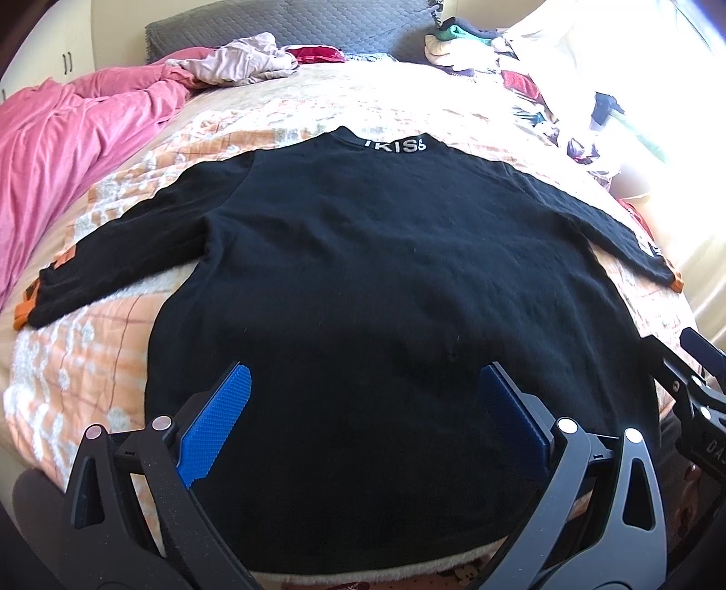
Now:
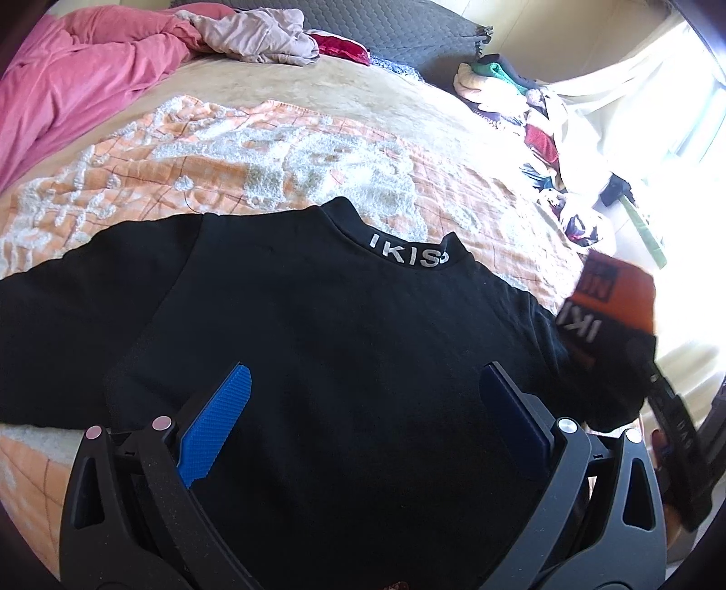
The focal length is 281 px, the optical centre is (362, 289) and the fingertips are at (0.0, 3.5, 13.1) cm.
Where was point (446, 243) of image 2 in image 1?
[421, 137]
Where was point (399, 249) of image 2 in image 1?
[387, 145]
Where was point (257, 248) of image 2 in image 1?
[293, 156]
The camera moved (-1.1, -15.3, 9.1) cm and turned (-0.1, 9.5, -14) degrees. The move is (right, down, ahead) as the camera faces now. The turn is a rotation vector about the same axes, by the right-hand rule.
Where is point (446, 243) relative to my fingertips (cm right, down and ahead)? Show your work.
Match in image 1: (421, 137)
Lens distortion: too large to triangulate
Estimated depth ≈ 28.2 cm
Right of the camera ≈ 8.8 cm
Down from the camera ≈ -4.8 cm
Offset = (right, down, depth) - fingertips = (8.8, -4.8, 28.2) - (0.0, 3.5, 13.1) = (8.8, -8.3, 15.1) cm
Would the fingertips close on that exact spot? no
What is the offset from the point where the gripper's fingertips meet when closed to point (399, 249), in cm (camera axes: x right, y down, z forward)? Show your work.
Match in image 1: (387, 145)
Lens distortion: too large to triangulate
Estimated depth ≈ 26.0 cm
Right of the camera = (x - centre x) * depth / focal length = (399 - 362) * 26.0 / 281 = 3.4 cm
Down from the camera = (y - centre y) * depth / focal length = (249 - 289) * 26.0 / 281 = -3.7 cm
Offset = (right, down, depth) - fingertips = (3.4, -3.7, 26.0) - (0.0, 3.5, 13.1) = (3.4, -7.2, 12.9) cm
Would the fingertips close on that exact spot? no
